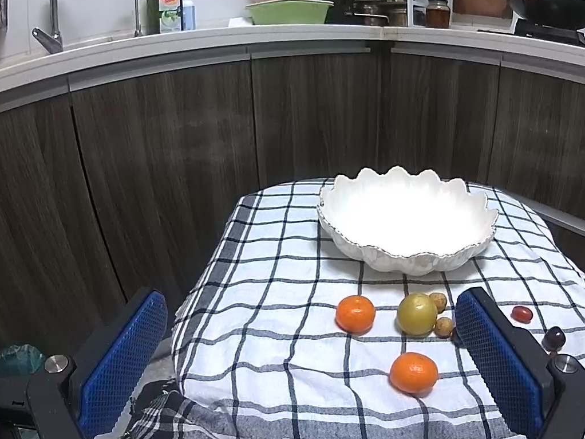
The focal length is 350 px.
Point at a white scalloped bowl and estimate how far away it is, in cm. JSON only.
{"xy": [399, 222], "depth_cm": 59.4}
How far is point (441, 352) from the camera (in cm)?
33.7
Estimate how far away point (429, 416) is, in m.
0.257
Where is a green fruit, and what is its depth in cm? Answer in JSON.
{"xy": [418, 313], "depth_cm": 35.5}
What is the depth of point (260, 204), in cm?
66.0
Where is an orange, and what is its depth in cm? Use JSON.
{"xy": [354, 315], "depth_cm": 36.7}
